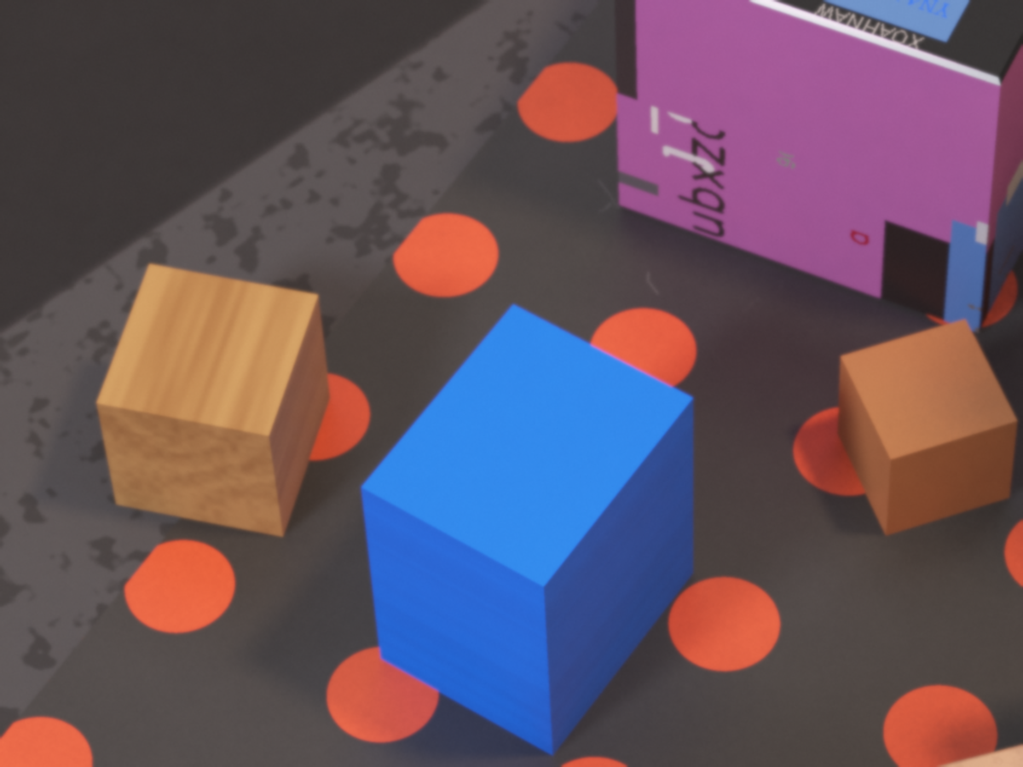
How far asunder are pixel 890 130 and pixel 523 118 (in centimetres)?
9.3

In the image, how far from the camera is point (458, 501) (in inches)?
27.50

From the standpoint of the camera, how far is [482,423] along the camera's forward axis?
0.707 metres

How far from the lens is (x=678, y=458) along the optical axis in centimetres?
71.7

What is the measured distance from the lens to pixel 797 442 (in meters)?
0.767

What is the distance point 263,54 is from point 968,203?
1179mm

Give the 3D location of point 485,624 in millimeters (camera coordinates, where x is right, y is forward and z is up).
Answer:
(-4, 710, -40)

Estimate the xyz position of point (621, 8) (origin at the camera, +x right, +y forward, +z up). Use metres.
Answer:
(0.019, 0.753, 0.066)

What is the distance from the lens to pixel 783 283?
0.788 metres

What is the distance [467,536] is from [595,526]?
0.021m

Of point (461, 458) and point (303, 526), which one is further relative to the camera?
point (303, 526)

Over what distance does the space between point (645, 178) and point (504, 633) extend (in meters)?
0.116

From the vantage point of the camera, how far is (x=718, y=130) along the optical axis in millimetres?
768

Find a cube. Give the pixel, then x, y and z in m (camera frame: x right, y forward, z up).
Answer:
[926, 426], at (0.072, 0.739, -0.007)

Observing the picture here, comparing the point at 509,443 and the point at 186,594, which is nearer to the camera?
the point at 509,443

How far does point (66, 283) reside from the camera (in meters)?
1.836

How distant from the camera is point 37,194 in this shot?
1.865m
